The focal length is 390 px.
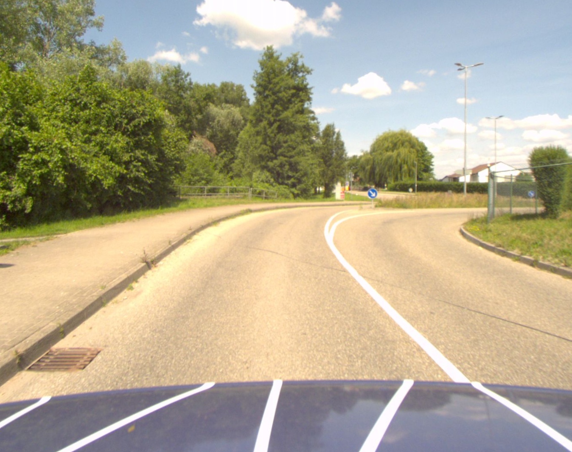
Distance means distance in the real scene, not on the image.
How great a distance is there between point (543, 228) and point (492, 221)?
3215mm

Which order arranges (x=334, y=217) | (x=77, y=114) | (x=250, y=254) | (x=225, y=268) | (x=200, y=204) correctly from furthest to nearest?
(x=200, y=204), (x=334, y=217), (x=77, y=114), (x=250, y=254), (x=225, y=268)

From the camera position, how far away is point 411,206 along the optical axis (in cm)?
2394

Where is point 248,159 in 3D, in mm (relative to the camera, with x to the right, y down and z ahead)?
(-4555, -8015, 45709)

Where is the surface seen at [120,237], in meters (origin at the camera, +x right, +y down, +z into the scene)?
(-4.52, 0.30, 10.48)

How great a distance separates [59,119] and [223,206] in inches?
454

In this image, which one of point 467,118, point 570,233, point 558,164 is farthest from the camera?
point 467,118

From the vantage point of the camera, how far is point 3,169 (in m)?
10.9

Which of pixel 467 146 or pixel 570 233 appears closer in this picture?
pixel 570 233

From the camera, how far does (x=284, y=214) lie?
19.9 m

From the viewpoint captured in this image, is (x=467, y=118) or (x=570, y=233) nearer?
(x=570, y=233)

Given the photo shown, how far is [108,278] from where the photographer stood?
6318 millimetres

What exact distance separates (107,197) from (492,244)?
13.0m

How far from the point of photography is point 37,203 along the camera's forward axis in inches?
460

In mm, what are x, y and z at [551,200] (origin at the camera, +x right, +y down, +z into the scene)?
(8843, -883, 13093)

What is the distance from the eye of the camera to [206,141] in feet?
166

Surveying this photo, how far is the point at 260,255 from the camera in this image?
29.9ft

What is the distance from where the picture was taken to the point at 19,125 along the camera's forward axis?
11.9 m

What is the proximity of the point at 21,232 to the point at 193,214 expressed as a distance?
7.03 m

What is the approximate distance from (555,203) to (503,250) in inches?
240

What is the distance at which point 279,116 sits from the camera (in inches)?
1432

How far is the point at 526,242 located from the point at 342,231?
519cm

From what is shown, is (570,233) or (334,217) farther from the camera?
(334,217)
